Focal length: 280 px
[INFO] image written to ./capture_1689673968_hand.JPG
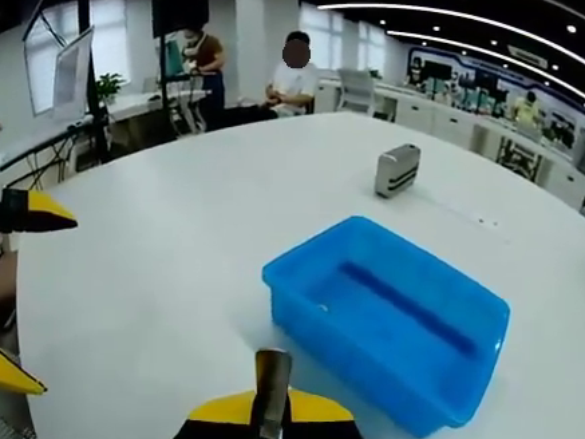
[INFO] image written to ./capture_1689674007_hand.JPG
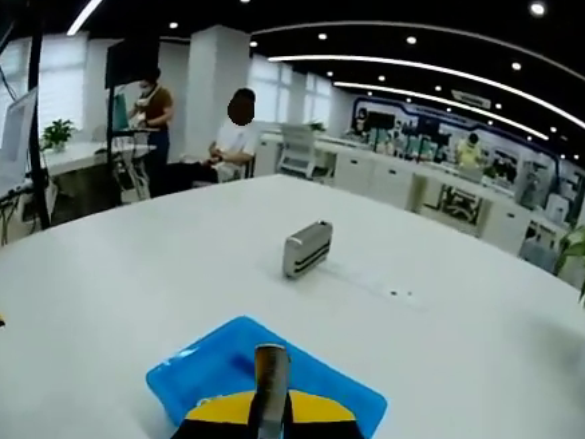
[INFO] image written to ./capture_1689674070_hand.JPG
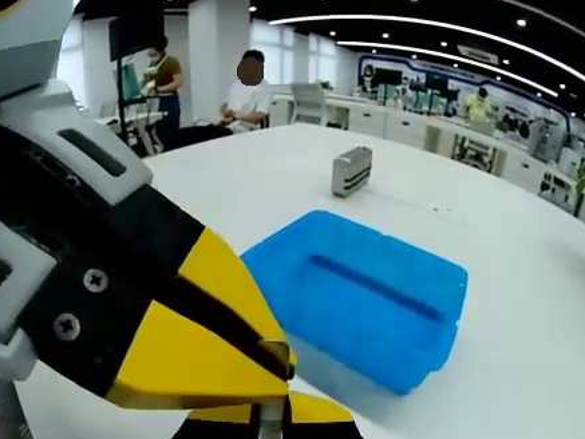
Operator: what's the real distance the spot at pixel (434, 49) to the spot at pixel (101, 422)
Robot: 6.12 meters
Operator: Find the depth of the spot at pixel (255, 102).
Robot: 2.11 meters
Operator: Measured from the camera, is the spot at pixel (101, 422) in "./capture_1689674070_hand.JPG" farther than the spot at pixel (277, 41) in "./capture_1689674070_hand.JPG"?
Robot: no
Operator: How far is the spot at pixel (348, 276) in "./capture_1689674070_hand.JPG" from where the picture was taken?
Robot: 0.28 meters
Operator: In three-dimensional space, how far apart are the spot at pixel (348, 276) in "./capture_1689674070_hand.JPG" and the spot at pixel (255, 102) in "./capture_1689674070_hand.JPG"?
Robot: 2.11 meters
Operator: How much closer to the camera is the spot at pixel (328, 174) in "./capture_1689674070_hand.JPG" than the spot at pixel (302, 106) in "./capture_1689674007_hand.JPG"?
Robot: 5.13 meters
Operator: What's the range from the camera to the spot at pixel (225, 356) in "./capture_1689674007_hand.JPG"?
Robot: 0.26 meters
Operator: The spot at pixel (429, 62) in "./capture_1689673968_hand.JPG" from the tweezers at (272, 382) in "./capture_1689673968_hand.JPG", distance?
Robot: 5.43 meters
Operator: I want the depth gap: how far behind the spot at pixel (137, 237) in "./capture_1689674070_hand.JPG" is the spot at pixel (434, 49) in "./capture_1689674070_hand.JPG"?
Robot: 4.18 meters
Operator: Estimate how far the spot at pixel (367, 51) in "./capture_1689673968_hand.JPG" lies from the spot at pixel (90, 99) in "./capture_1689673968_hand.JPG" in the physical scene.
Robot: 5.80 meters
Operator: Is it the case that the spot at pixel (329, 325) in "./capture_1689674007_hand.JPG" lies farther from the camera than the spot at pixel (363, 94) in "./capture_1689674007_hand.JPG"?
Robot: no
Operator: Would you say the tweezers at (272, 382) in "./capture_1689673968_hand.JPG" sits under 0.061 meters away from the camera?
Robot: no
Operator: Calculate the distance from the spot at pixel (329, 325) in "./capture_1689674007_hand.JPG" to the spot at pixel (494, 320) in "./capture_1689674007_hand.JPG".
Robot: 0.32 meters
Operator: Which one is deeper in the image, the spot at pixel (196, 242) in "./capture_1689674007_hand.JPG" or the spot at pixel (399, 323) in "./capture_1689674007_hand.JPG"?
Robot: the spot at pixel (196, 242) in "./capture_1689674007_hand.JPG"
